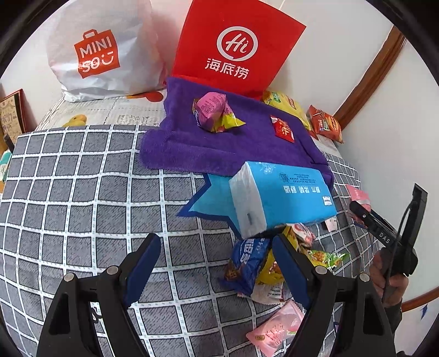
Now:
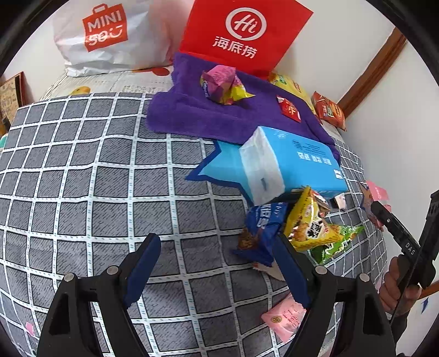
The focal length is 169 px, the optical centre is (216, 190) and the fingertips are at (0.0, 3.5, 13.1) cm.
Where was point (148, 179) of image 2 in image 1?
[143, 216]
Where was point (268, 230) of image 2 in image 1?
[250, 265]
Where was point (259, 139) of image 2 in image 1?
[246, 175]
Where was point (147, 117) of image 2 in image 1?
[140, 153]
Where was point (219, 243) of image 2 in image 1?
[207, 273]
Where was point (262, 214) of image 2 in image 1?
[245, 249]
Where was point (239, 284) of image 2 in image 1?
[225, 308]
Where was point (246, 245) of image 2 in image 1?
[231, 275]
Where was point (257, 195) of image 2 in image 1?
[244, 228]
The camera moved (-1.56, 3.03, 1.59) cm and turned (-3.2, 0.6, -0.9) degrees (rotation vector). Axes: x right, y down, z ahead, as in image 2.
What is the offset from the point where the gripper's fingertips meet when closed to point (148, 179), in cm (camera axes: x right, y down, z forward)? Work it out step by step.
In image 1: (143, 216)
Lens distortion: too large to triangulate
Estimated depth ~ 16.4 cm
Right of the camera ~ -7.0 cm
Down from the camera ~ -1.2 cm
From the fingertips = (right, down, depth) - fingertips = (-7.0, -1.2, 16.4) - (0.0, 3.5, 13.1) = (-7.0, -4.7, 3.3) cm
Between the fingers? no
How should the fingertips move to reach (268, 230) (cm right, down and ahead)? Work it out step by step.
In image 1: (250, 265)
Lens distortion: too large to triangulate
Estimated depth ~ 14.2 cm
Right of the camera ~ 4.6 cm
Down from the camera ~ 3.5 cm
From the fingertips = (right, down, depth) - fingertips = (4.6, 3.5, 14.2) - (0.0, 3.5, 13.1) = (4.6, 0.0, 1.1) cm
Between the fingers? maybe
